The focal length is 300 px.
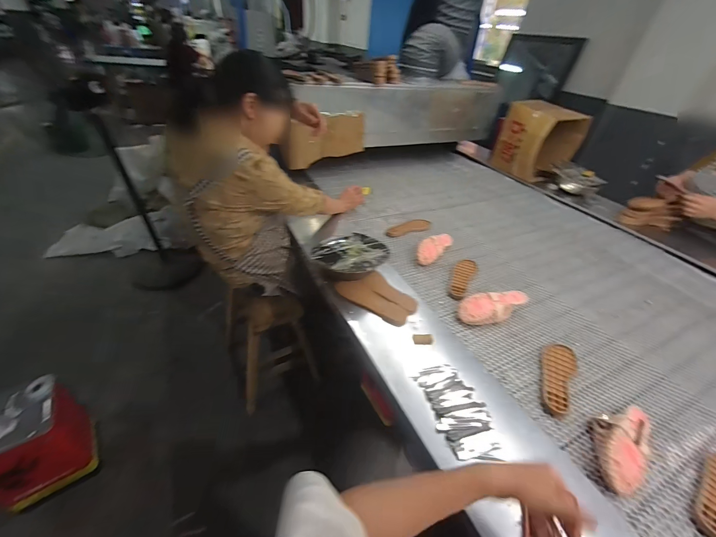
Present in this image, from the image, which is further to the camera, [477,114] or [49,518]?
[477,114]

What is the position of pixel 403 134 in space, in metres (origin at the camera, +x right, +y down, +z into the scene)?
(0.312, -0.920, 2.073)

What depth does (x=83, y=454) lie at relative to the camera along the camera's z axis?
105.5cm

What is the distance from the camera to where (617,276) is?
110.3 cm

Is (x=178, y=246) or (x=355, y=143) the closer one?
(x=355, y=143)

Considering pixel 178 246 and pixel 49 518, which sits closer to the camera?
pixel 49 518

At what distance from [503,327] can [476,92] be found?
1458 millimetres

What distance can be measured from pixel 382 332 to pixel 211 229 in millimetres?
558

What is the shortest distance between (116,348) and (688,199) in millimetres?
2666

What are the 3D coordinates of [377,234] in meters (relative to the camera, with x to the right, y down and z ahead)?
(0.078, -0.134, 1.193)

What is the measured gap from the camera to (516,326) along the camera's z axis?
884 mm

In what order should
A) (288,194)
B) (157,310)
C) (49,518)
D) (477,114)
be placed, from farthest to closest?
1. (477,114)
2. (157,310)
3. (49,518)
4. (288,194)

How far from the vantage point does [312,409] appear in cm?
140.5

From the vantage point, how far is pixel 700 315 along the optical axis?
95.7 cm

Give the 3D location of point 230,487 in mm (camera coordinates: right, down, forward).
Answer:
(-509, 876, 1212)

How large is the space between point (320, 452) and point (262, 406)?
1.123 ft

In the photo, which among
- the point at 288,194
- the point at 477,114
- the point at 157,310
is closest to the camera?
the point at 288,194

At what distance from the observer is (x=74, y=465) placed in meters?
1.046

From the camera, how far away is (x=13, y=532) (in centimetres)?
94.6

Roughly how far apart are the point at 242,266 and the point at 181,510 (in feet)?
3.078

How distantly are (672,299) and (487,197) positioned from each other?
74.1cm

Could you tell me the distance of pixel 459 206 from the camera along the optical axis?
1398 mm

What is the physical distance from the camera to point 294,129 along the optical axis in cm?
134.2
